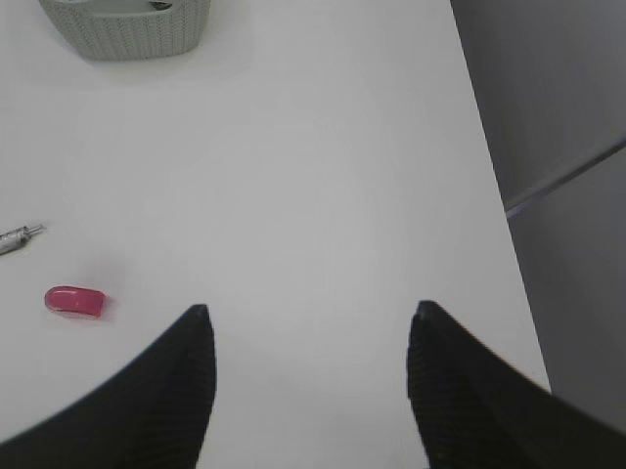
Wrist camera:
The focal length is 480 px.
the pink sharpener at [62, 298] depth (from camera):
14.0 in.
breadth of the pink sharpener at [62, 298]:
0.7 in.
